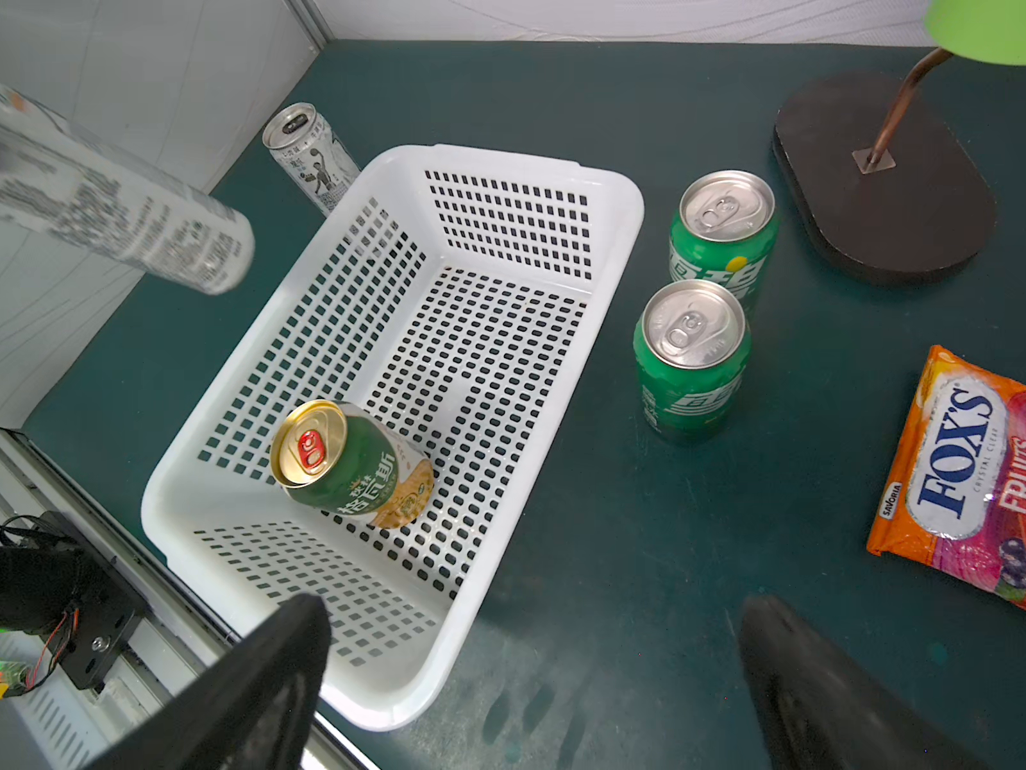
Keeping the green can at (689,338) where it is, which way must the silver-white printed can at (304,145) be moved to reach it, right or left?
right
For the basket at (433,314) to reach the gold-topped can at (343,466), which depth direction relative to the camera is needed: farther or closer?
closer
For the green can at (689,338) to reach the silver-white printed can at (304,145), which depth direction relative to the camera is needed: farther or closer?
farther
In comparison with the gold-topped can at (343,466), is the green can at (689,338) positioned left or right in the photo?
right
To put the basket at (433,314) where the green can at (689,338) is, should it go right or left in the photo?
right
